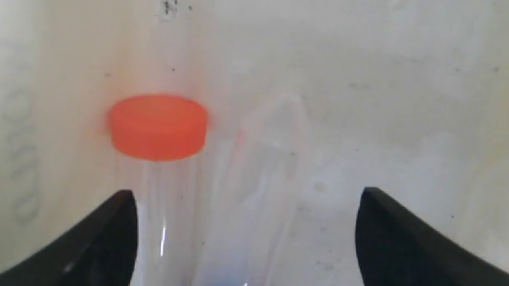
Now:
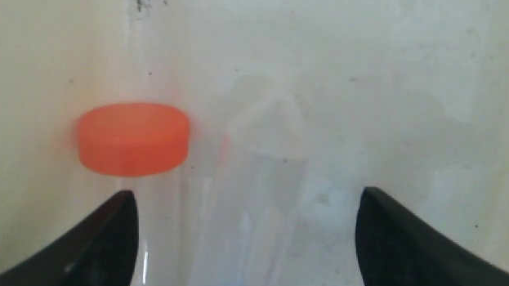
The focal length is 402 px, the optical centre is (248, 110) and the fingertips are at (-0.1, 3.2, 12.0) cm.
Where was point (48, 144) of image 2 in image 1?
[86, 128]
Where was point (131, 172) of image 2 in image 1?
[155, 156]
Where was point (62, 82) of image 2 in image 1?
[99, 75]
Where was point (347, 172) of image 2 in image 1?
[343, 164]
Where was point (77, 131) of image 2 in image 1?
[110, 119]
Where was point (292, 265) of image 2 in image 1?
[291, 243]
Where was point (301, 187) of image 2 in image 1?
[302, 176]
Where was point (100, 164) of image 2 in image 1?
[129, 148]
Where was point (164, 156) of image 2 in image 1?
[185, 144]
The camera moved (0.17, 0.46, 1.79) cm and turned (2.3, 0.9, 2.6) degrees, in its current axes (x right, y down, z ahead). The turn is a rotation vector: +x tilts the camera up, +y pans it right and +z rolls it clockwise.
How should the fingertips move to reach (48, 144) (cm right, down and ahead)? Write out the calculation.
In image 1: (86, 128)
Lens distortion: small
With the camera's turn undone = (86, 128) rotated by (-2.3, -0.9, -2.6) degrees = (79, 152)
Disparity in x = 79 - 48 = 31 px
Pixels from centre = 79 - 248 = -169 px
Depth = (focal length * move right - pixels from centre * move ahead) / disparity = (402 * 0.17 - (-169) * 1.79) / 31 = (68.34 - (-302.51)) / 31 = 370.85 / 31 = 12.0 cm
Right of the camera = (x - centre x) * depth / focal length = (48 - 248) * 12.0 / 402 = -6.0 cm
Down from the camera = (y - centre y) * depth / focal length = (144 - 110) * 12.0 / 402 = 1.0 cm
From the fingertips = (right, down, depth) - fingertips = (-6.0, 1.0, 12.0) - (-0.1, 3.2, 12.0) = (-5.9, -2.2, 0.0) cm
Between the fingers? no
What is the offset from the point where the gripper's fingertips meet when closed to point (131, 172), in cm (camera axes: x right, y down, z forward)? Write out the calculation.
In image 1: (155, 156)
Lens distortion: small
With the camera's turn undone = (155, 156) rotated by (-2.3, -0.9, -2.6) degrees = (150, 177)
Disparity in x = 150 - 131 = 19 px
Pixels from centre = 150 - 248 = -98 px
Depth = (focal length * move right - pixels from centre * move ahead) / disparity = (402 * 0.17 - (-98) * 1.79) / 19 = (68.34 - (-175.42)) / 19 = 243.76 / 19 = 12.8 cm
Right of the camera = (x - centre x) * depth / focal length = (131 - 248) * 12.8 / 402 = -3.7 cm
Down from the camera = (y - centre y) * depth / focal length = (172 - 110) * 12.8 / 402 = 2.0 cm
From the fingertips = (right, down, depth) - fingertips = (-3.7, 2.0, 12.8) - (-0.1, 3.2, 12.0) = (-3.6, -1.2, 0.8) cm
Between the fingers? maybe
